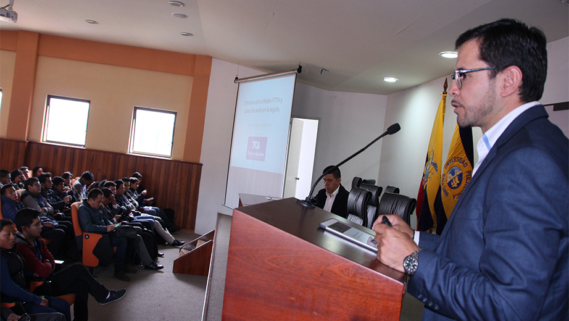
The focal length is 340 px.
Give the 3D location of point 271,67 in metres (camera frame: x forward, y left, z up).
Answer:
(6.35, 0.24, 1.74)

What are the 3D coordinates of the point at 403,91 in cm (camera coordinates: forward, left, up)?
(637, -223, 129)

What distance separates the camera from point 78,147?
6660 millimetres

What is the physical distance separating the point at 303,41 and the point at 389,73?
164cm

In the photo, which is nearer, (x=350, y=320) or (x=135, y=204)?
(x=350, y=320)

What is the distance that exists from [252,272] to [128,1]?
475 cm

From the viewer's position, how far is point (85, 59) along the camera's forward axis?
22.1ft

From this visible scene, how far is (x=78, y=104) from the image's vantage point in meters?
6.85

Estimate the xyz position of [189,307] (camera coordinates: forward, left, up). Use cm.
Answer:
(332, 93, -144)

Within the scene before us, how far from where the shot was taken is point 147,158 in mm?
6672

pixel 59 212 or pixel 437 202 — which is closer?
pixel 437 202

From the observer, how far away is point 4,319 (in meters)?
2.00

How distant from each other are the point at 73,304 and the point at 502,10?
4438mm

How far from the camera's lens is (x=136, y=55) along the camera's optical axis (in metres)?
6.78

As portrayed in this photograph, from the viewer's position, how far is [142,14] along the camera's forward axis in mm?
4883

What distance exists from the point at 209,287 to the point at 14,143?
20.8ft

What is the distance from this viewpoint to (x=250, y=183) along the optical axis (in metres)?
5.93

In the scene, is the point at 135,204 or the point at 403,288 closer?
the point at 403,288

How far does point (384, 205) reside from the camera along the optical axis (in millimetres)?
3199

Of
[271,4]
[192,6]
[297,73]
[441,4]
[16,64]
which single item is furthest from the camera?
[16,64]

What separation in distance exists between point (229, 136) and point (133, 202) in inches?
83.1

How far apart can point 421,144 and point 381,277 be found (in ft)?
16.4

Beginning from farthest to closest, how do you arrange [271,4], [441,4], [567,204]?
[271,4] → [441,4] → [567,204]
